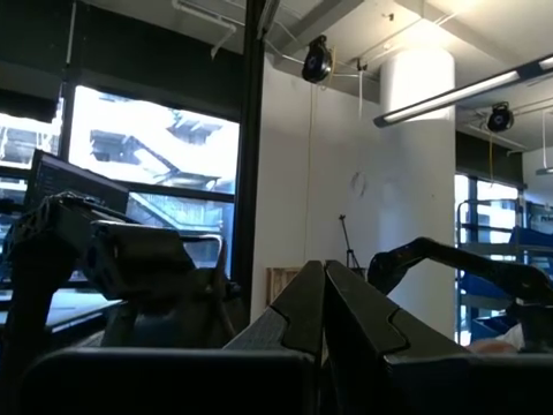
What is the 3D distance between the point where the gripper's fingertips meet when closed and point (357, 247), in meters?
3.569

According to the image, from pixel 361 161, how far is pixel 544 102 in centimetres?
244.2

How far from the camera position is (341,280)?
3.47 inches

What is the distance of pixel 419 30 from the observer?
3.038 meters

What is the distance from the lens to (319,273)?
9.3 cm

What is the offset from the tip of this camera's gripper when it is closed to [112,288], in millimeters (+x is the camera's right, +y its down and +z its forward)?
(-144, 45, 191)

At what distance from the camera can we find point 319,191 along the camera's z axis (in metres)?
3.514

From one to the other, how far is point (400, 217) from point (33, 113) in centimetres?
321.0

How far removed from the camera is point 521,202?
532.2 centimetres

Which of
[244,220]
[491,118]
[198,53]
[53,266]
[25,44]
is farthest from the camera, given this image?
[491,118]

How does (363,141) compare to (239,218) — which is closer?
(239,218)

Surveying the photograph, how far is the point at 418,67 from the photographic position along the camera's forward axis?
3251 mm

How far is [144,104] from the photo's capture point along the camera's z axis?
3.436 metres

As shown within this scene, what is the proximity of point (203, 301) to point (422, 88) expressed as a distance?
341.3 centimetres

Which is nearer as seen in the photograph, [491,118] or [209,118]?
[209,118]

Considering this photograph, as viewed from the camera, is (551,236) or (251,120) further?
(551,236)

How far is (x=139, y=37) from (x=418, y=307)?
11.314 ft

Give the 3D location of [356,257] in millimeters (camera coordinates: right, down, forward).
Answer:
(771, 483, 3569)

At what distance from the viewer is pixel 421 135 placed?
3.408 metres

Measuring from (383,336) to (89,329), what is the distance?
4.858 feet

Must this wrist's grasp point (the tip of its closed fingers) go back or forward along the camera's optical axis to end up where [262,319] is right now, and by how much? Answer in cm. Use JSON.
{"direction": "back", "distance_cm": 4.0}

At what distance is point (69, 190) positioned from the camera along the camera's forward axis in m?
1.281

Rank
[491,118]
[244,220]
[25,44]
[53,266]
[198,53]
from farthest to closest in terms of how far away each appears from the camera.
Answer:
[491,118] → [198,53] → [25,44] → [244,220] → [53,266]

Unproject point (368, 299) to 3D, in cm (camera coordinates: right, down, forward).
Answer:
(1.9, 1.9, 7.7)

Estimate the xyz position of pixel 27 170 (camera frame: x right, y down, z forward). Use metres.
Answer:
(-1.978, -0.296, 2.989)

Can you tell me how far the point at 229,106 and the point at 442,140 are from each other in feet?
6.638

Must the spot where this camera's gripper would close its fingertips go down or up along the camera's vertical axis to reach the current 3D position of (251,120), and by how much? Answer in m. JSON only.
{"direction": "up", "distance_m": 0.201}
